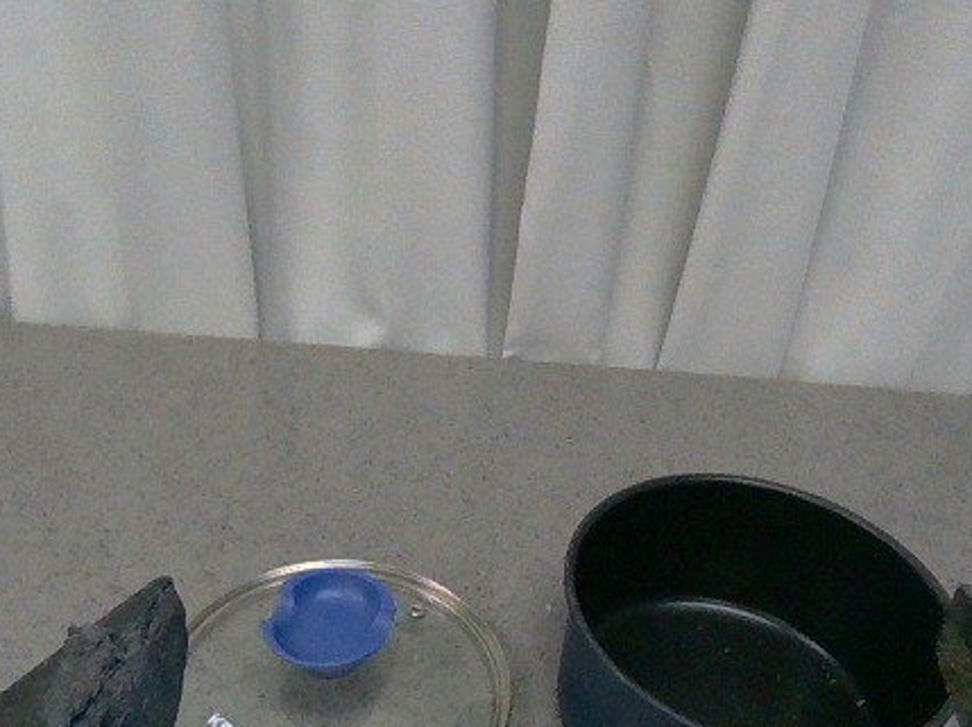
Prompt: how far till the fingertips are even with the pot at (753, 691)
Response: 24.8 cm

Prompt: Is moving up or moving down in the wrist cam view what aims the gripper at the pot?
Response: Down

Prompt: Relative to where the hand is now, is the pot left or right?
Response: Right

